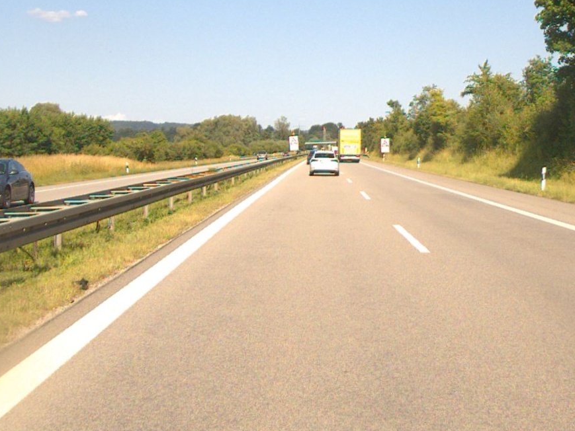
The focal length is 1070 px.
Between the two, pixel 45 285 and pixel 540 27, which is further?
pixel 540 27

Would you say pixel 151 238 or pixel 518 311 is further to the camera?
pixel 151 238

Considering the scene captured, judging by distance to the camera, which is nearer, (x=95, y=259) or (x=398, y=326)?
(x=398, y=326)

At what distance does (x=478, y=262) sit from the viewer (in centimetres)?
1458

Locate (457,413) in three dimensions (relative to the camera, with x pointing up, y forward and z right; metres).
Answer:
(-1.09, 6.24, 0.99)

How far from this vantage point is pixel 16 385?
698 centimetres

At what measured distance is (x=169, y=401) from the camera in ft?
21.6

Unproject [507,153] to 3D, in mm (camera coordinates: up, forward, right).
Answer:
(3817, 68603, 14232)

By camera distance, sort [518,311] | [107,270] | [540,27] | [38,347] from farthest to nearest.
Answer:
1. [540,27]
2. [107,270]
3. [518,311]
4. [38,347]

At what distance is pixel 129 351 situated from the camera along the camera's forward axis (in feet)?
26.3

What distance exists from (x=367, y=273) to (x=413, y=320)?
3770 mm

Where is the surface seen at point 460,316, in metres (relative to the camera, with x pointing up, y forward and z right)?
(-0.88, 9.88, 1.60)

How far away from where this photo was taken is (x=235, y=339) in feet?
28.2

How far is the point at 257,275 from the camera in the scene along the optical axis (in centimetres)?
1288

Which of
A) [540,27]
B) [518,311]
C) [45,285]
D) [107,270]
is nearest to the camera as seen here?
[518,311]

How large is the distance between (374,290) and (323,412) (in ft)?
18.0

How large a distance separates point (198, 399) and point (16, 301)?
406 centimetres

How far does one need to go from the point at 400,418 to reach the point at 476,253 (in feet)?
32.0

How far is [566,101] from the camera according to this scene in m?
54.9

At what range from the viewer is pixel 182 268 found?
13689mm

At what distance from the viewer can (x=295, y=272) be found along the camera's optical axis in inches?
525

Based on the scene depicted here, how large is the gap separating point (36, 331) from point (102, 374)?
183 cm

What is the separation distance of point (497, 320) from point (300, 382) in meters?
3.10
